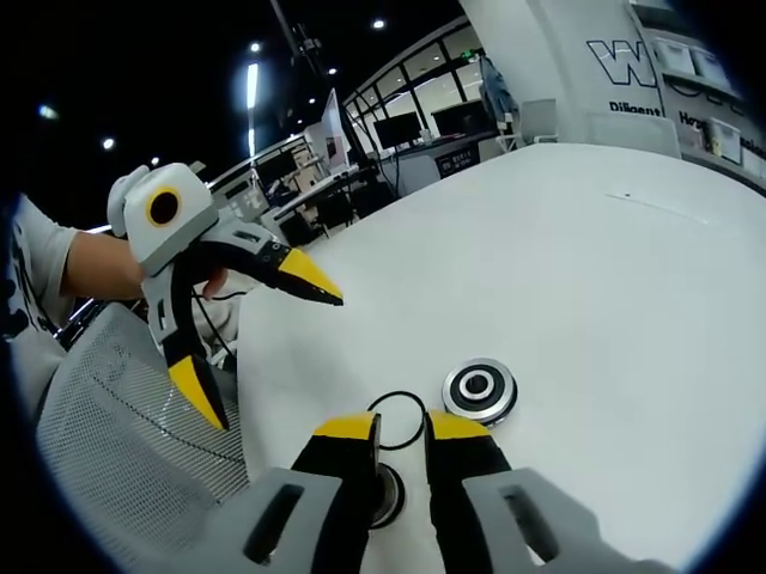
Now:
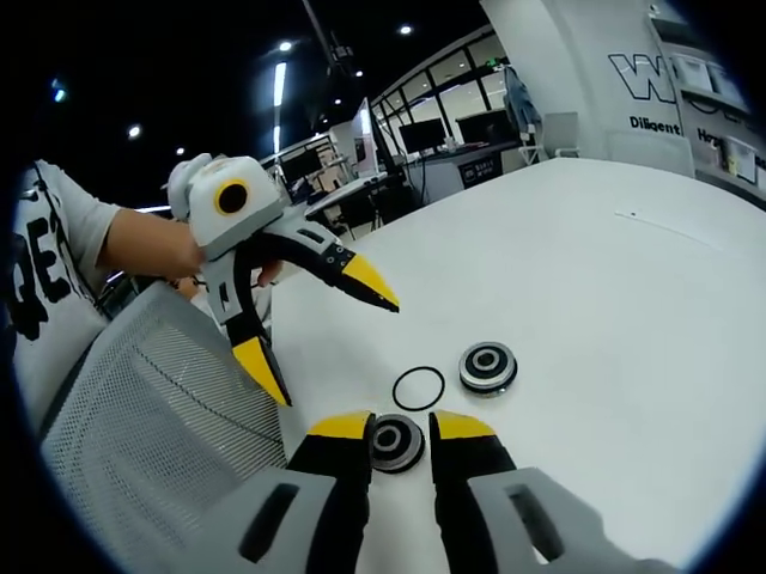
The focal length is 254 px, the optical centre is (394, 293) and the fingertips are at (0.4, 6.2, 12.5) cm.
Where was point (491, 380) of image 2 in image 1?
[485, 413]
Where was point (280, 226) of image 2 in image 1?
[217, 232]
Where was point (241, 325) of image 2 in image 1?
[177, 344]
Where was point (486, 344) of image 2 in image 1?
[475, 363]
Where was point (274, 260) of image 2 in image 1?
[218, 269]
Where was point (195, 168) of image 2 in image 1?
[133, 181]
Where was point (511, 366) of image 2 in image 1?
[510, 391]
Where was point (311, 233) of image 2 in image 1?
[247, 234]
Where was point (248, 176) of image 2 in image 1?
[177, 183]
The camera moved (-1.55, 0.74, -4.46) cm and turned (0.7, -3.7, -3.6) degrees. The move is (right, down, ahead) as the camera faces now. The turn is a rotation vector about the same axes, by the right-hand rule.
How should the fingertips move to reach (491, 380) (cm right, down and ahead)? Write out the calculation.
Same point in image 1: (485, 413)
Lens distortion: too large to triangulate
Depth ≈ 15.7 cm
Right of the camera ≈ 6.6 cm
Down from the camera ≈ 6.0 cm
From the fingertips = (right, down, depth) - fingertips = (6.6, 6.0, 15.7) - (0.4, 6.2, 12.5) = (6.2, -0.2, 3.2) cm
Between the fingers? no
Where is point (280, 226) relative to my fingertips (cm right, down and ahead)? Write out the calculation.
Same point in image 1: (217, 232)
Lens distortion: too large to triangulate
Depth ≈ 18.7 cm
Right of the camera ≈ -9.3 cm
Down from the camera ≈ -5.4 cm
From the fingertips = (right, down, depth) - fingertips = (-9.3, -5.4, 18.7) - (0.4, 6.2, 12.5) = (-9.7, -11.6, 6.2) cm
Between the fingers? no
